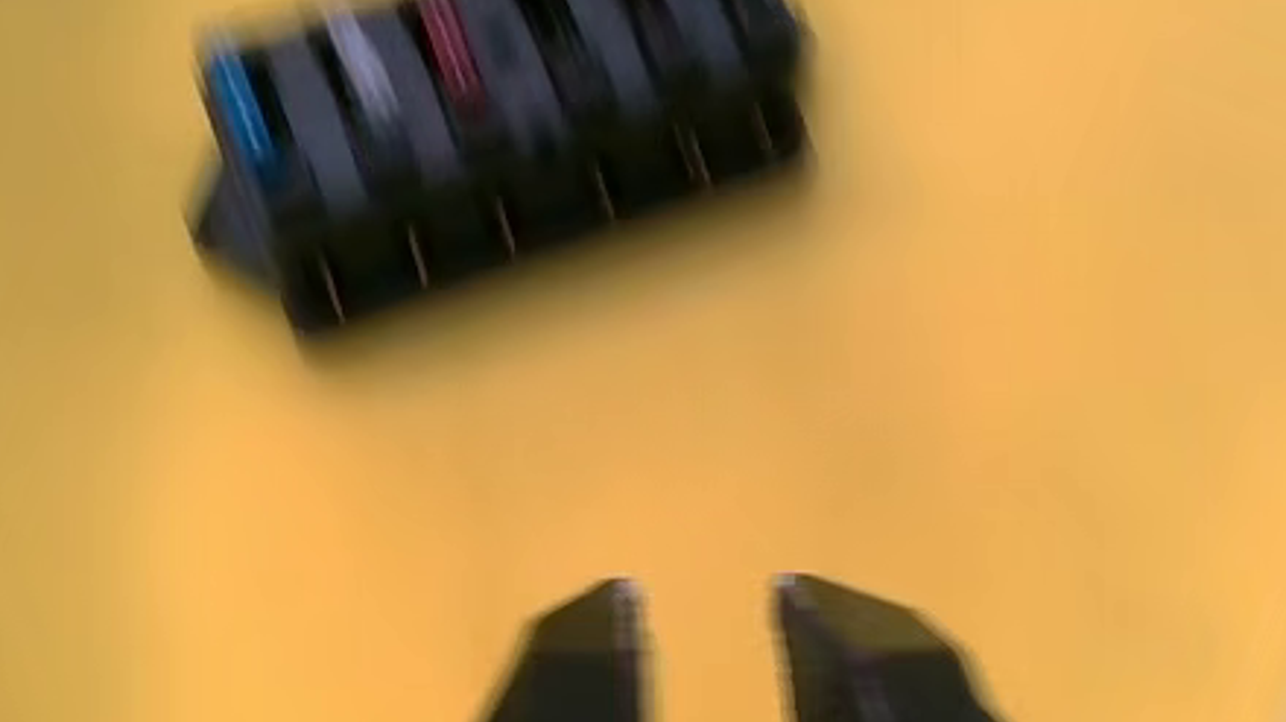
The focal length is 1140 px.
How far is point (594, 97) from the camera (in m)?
0.169
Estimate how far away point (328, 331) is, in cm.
18.4
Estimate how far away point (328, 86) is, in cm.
16.9
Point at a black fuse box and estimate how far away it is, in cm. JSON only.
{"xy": [486, 115], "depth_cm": 16.8}
